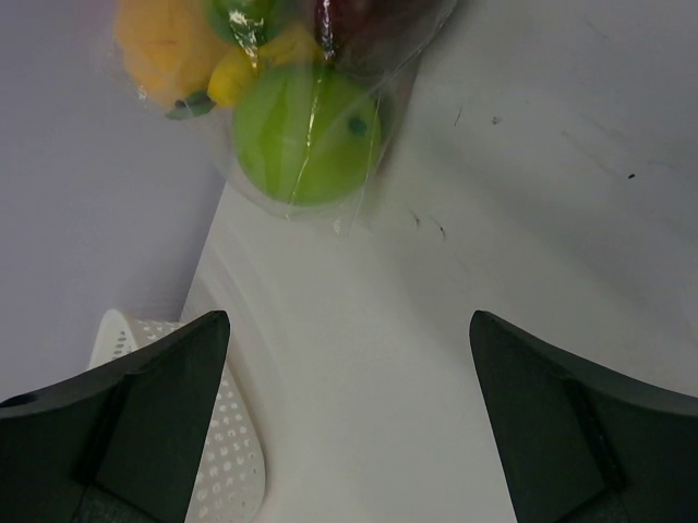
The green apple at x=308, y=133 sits 0.21 metres from the camera.
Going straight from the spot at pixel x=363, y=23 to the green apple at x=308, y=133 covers 0.06 metres.
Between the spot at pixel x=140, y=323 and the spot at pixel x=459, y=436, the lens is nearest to the spot at pixel x=459, y=436.
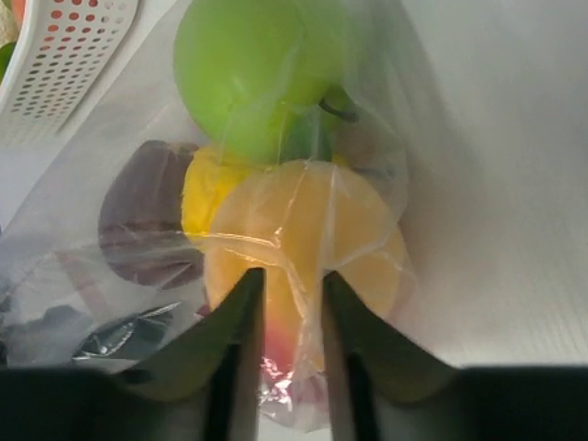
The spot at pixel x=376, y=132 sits 0.22 metres from the camera.
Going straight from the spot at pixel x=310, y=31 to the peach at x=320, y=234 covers 0.08 metres.
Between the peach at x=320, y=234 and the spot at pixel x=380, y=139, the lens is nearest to the peach at x=320, y=234.
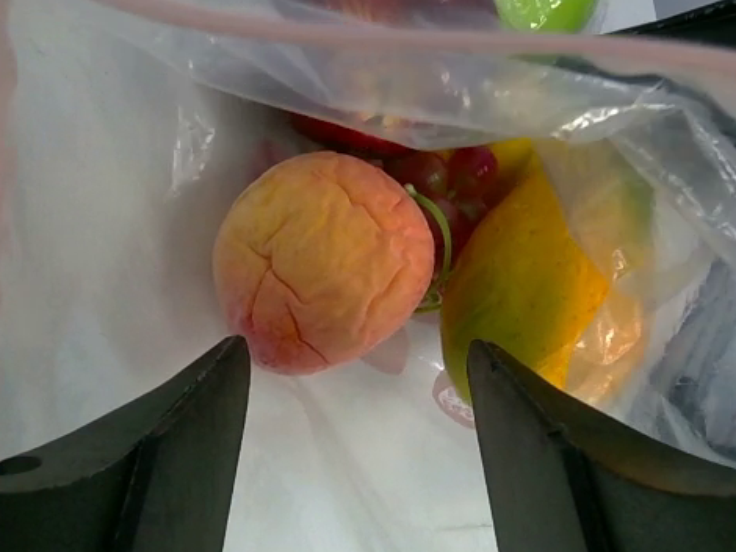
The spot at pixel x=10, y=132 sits 0.16 metres from the camera.
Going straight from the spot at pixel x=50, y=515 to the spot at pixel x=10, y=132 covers 0.13 metres.
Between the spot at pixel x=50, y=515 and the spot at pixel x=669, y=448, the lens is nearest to the spot at pixel x=50, y=515.
